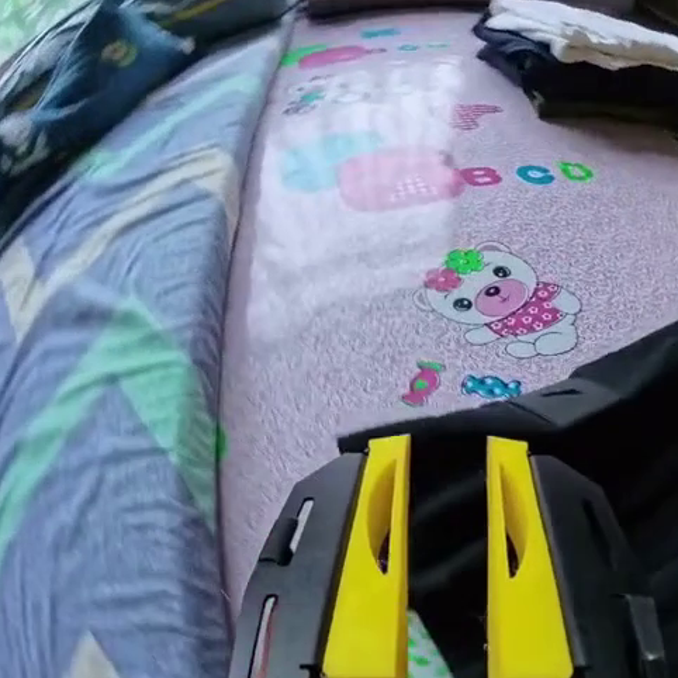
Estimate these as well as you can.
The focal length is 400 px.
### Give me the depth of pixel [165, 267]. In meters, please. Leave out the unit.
0.373

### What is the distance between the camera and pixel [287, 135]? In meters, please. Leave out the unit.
0.571

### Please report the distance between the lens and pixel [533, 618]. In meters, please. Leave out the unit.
0.053

